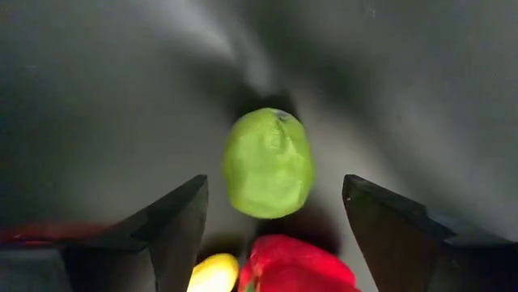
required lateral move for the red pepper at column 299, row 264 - right
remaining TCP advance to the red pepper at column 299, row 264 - 1.9 cm
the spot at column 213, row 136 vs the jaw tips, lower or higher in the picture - higher
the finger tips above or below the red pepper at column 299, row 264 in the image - above
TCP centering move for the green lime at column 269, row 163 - left 0.6 cm, up 1.0 cm
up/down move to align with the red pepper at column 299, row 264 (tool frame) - down 5.9 cm
